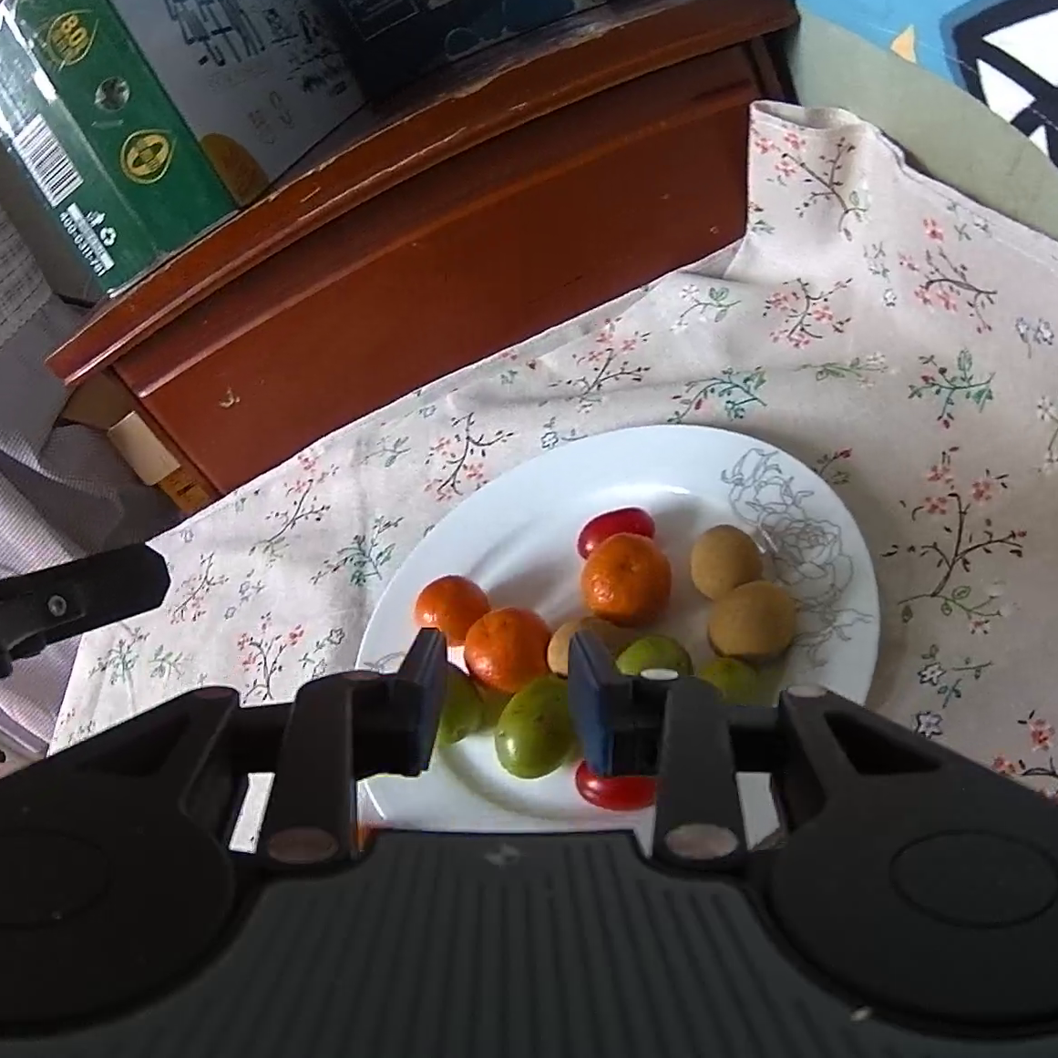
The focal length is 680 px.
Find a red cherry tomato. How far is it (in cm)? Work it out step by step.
Location: (633, 520)
Edges: (577, 540), (651, 518)
Apparent size = √((651 − 577)² + (540 − 518)²) = 77 px
Physical size ≈ 3.1 cm
Distance from the camera = focal length × physical size ÷ apparent size = 680 × 3.1 ÷ 77 = 27.4 cm
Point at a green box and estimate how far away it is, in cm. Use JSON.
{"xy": [157, 77], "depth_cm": 27.1}
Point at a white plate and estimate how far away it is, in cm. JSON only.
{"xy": [511, 537], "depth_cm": 30.5}
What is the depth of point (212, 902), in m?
0.046
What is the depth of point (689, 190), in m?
0.348
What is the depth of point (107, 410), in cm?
60.0
